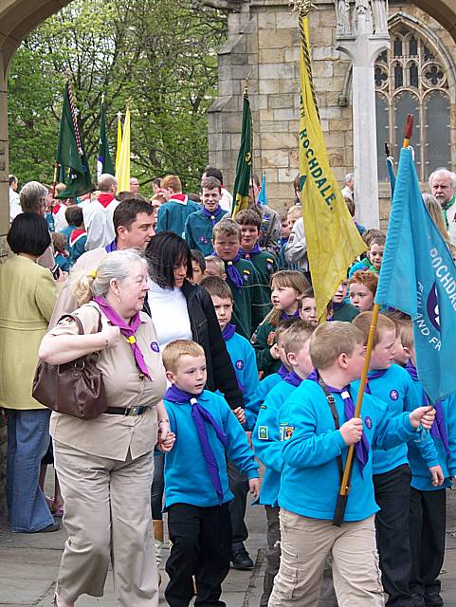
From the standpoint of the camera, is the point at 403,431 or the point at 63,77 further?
the point at 63,77

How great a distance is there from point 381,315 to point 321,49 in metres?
17.4

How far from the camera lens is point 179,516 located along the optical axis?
6184 millimetres

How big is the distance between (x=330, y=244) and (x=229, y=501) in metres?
1.55

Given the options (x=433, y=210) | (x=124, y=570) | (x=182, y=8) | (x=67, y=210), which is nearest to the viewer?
(x=124, y=570)

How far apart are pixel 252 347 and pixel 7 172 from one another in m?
2.37

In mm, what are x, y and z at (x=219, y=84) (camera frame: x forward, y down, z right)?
(24000, -4205, -164)

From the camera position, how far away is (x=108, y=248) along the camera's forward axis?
7195 millimetres

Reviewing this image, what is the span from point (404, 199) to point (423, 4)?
389 centimetres

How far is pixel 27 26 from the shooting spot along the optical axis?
8695mm

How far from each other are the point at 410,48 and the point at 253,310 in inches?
630

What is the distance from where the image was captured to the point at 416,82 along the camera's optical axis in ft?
80.5

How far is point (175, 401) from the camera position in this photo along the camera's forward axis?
20.6 ft

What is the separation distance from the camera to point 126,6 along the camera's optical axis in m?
34.1

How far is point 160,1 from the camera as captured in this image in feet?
108

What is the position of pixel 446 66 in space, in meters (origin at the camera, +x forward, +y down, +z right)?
(24.14, -4.58, 4.22)

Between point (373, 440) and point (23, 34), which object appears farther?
point (23, 34)

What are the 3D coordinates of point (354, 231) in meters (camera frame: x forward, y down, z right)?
(7.02, -0.40, 0.71)

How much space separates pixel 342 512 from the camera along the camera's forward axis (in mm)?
5363

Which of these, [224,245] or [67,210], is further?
[67,210]

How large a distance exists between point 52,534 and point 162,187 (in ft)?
19.6

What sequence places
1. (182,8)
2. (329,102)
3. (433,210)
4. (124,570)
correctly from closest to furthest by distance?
(124,570) → (433,210) → (329,102) → (182,8)

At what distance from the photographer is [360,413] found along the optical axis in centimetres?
571
